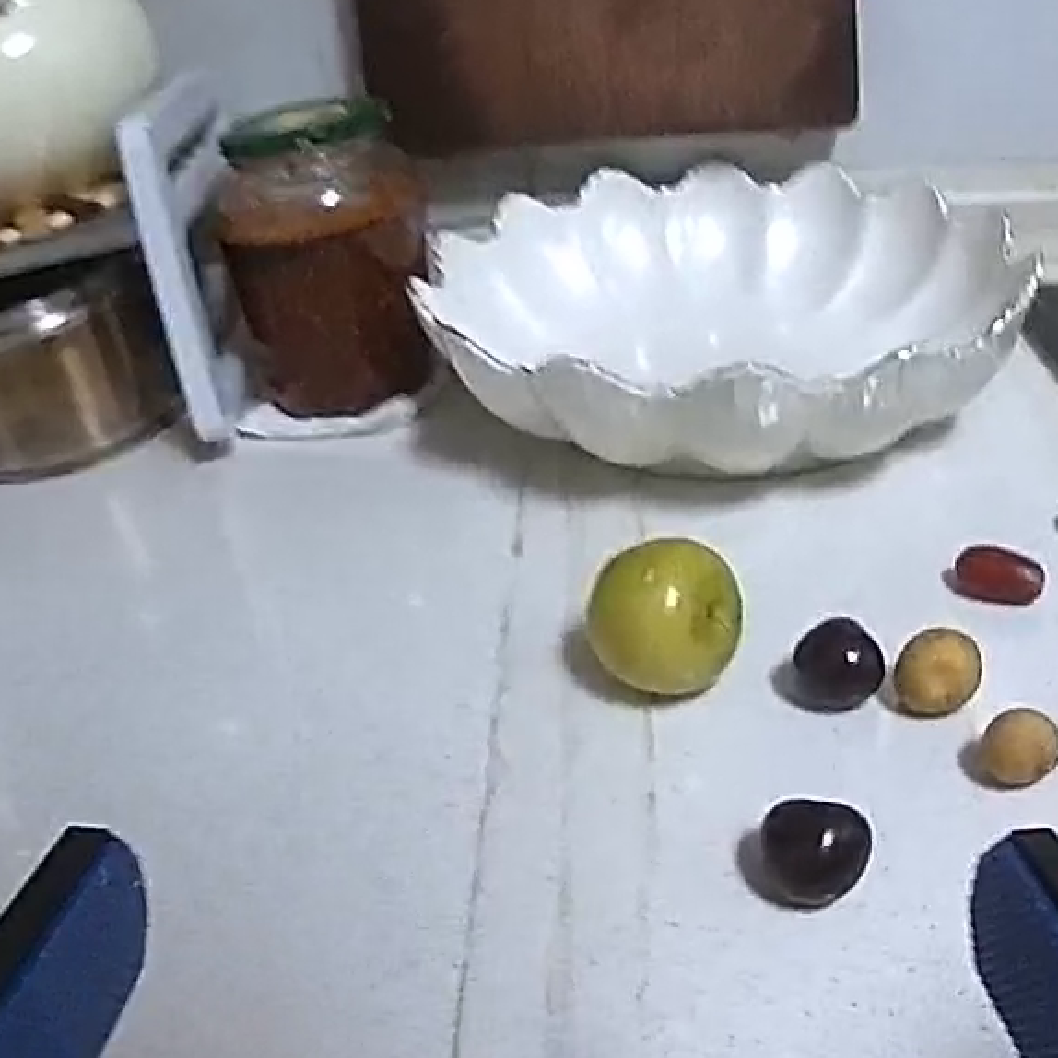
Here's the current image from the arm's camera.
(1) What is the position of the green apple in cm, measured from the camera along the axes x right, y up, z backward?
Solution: (3.2, -2.2, -33.0)
